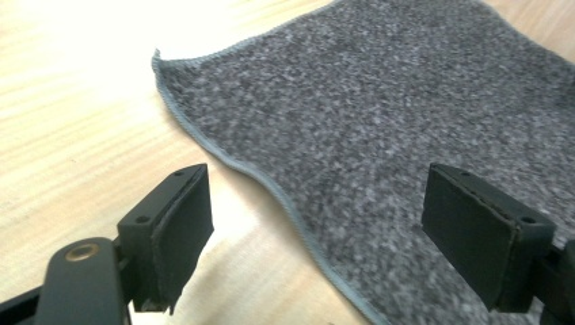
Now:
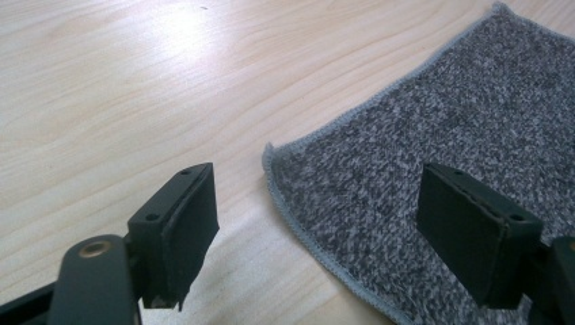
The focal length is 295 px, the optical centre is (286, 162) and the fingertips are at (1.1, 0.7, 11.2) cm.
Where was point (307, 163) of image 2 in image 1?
[201, 75]
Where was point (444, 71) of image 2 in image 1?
[342, 11]
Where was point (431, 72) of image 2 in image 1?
[330, 12]
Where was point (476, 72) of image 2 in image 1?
[372, 13]
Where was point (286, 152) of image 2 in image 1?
[180, 63]
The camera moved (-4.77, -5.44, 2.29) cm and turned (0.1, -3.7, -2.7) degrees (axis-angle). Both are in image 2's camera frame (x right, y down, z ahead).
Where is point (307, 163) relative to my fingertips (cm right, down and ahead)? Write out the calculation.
In image 1: (201, 75)
Lens distortion: small
Without the rotation = (201, 75) rotated by (-0.1, 3.7, 2.7) degrees = (225, 74)
Shift in y = 74 - 163 = -89 px
Pixels from centre = 74 - 162 = -88 px
Depth = (focal length * move down - pixels from centre * move ahead) / shift = (295 * (-5.44) - (-88) * 2.29) / (-89) = (-1604.8 - (-201.52)) / (-89) = -1403.28 / (-89) = 15.8 cm
Right of the camera = (x - centre x) * depth / focal length = (307 - 286) * 15.8 / 295 = 1.1 cm
Down from the camera = (y - centre y) * depth / focal length = (163 - 162) * 15.8 / 295 = 0.1 cm
From the fingertips = (right, down, depth) - fingertips = (1.1, 0.1, 15.8) - (1.1, 0.7, 11.2) = (0.0, -0.6, 4.6) cm
Would the fingertips close on that exact spot? no
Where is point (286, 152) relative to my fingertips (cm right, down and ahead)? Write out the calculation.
In image 1: (180, 63)
Lens distortion: small
Without the rotation = (180, 63) rotated by (-0.1, 3.7, 2.7) degrees = (206, 61)
Shift in y = 61 - 152 = -91 px
Pixels from centre = 61 - 162 = -101 px
Depth = (focal length * move down - pixels from centre * move ahead) / shift = (295 * (-5.44) - (-101) * 2.29) / (-91) = (-1604.8 - (-231.29)) / (-91) = -1373.51 / (-91) = 15.1 cm
Right of the camera = (x - centre x) * depth / focal length = (286 - 286) * 15.1 / 295 = 0.0 cm
Down from the camera = (y - centre y) * depth / focal length = (152 - 162) * 15.1 / 295 = -0.5 cm
From the fingertips = (right, down, depth) - fingertips = (0.0, -0.5, 15.1) - (1.1, 0.7, 11.2) = (-1.1, -1.2, 3.9) cm
Would the fingertips close on that exact spot? no
